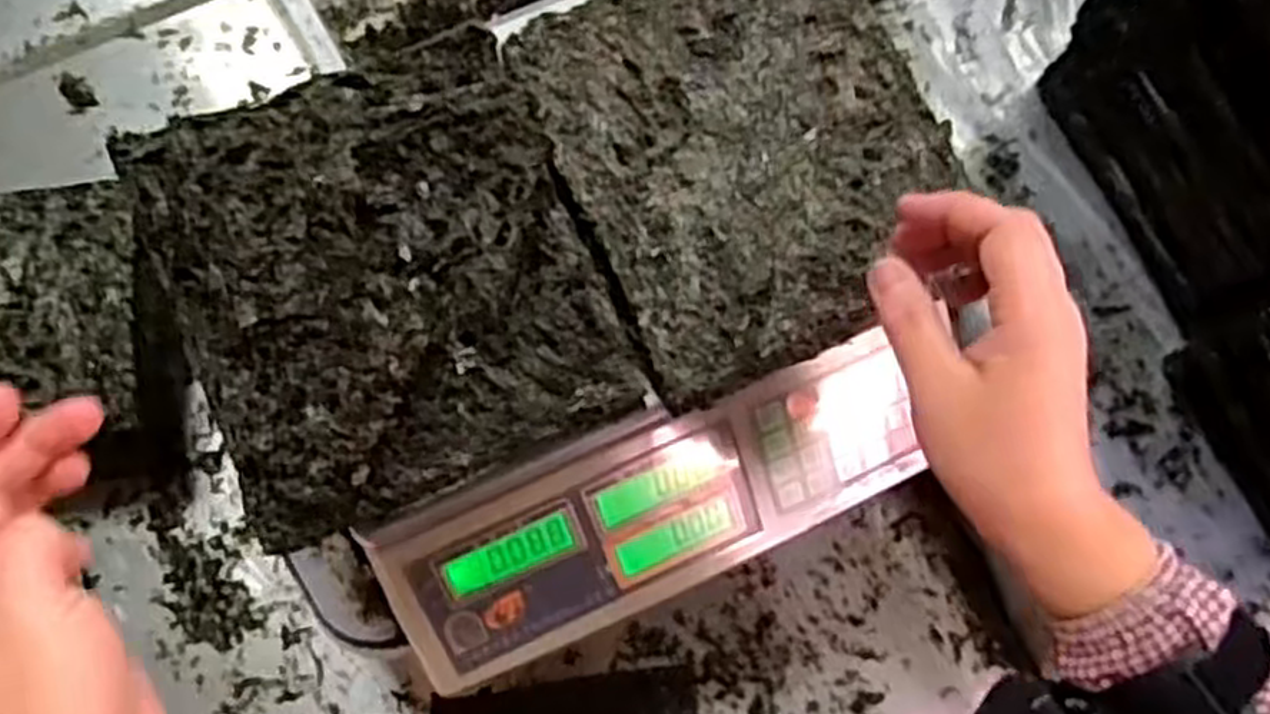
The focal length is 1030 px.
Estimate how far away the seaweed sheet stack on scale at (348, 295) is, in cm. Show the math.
Edge pixels: (303, 84), (454, 488)
Physical size ~ 19.0 cm
Size in the image = sqrt((454 - 303)**2 + (488 - 84)**2) = 431 px
Depth = focal length * physical size / size in the image = 1030 * 19.0 / 431 = 45.4 cm
